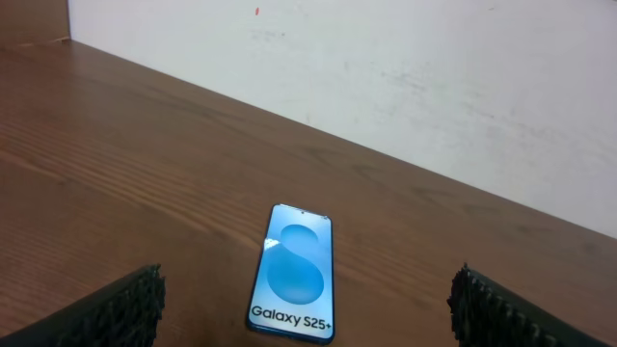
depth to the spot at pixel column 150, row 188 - 341 mm.
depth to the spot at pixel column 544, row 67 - 512 mm.
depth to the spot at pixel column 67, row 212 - 284 mm.
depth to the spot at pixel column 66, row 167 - 329 mm.
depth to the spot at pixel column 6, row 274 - 226 mm.
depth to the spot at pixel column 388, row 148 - 620 mm.
